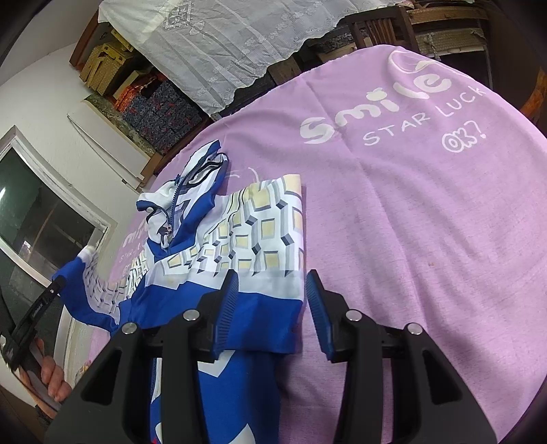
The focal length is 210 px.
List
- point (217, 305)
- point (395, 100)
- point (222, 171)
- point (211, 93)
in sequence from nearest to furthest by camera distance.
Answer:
point (217, 305), point (395, 100), point (222, 171), point (211, 93)

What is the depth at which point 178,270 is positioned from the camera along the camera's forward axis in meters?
0.220

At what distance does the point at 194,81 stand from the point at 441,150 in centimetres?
111.1

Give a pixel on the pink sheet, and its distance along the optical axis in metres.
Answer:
[427,222], 0.112 metres

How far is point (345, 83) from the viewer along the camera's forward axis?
0.964 feet

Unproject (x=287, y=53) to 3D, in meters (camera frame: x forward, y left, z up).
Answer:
(0.741, -0.074, 0.796)

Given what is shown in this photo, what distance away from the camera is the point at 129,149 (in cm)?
119.1

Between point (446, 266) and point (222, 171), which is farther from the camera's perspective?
point (222, 171)

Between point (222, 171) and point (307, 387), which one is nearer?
point (307, 387)

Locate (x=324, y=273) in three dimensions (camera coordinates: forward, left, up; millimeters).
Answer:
(138, -37, -34)

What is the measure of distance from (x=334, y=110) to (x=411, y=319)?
0.887 ft

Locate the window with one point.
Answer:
[41,212]

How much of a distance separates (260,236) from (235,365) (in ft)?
0.350

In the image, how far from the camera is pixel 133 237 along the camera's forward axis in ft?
1.558

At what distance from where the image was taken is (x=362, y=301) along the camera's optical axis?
11.2 cm

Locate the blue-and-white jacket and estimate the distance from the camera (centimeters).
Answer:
(219, 239), 21.1 centimeters

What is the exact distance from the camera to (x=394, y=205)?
13.4 centimetres

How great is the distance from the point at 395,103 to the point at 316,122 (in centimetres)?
11.2

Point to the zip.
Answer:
(174, 205)

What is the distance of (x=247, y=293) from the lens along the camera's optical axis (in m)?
0.151

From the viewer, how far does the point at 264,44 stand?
0.703 m
